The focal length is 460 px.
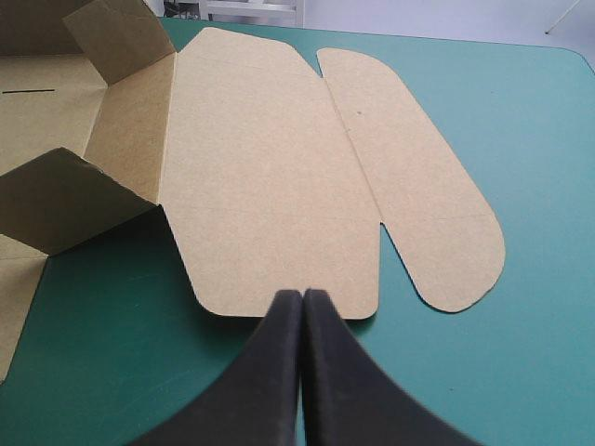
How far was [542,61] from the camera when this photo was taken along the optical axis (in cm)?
65.7

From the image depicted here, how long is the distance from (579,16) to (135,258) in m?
2.484

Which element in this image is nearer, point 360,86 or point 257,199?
point 257,199

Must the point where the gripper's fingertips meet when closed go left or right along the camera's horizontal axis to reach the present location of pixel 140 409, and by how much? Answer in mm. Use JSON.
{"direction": "left", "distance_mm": 91}

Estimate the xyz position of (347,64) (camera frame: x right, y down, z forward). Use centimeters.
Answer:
(6.9, -18.6, 62.2)

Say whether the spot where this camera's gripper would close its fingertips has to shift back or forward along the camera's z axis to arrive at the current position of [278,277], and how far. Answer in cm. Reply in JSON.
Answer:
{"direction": "forward", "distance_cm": 19.3}

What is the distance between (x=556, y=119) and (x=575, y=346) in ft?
1.046

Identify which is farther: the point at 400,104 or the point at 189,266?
the point at 400,104

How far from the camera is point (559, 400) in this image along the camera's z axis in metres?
0.280

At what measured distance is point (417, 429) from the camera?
0.207 feet

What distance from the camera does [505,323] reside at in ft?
1.047

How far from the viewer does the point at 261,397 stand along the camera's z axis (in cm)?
7.2

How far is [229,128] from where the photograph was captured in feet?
1.469

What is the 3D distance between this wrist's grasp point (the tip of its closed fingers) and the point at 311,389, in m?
0.034

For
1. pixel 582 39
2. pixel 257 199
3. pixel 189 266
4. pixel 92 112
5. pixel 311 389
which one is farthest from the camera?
pixel 582 39

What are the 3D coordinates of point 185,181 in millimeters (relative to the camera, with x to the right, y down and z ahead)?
(-89, -16, 369)

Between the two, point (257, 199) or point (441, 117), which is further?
point (441, 117)

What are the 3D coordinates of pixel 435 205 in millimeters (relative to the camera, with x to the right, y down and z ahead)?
(123, 4, 408)

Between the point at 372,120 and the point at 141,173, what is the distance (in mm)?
262

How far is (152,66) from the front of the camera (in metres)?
0.545

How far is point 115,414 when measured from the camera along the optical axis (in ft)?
0.865

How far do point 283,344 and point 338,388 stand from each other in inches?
0.70

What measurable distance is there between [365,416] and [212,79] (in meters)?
0.492

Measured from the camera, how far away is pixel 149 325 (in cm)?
30.7

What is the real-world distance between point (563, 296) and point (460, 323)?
87 millimetres

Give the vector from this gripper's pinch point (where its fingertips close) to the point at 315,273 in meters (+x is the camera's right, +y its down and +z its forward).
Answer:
(0.012, 0.019, 0.204)

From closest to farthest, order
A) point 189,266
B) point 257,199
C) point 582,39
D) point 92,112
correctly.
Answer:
point 189,266
point 257,199
point 92,112
point 582,39
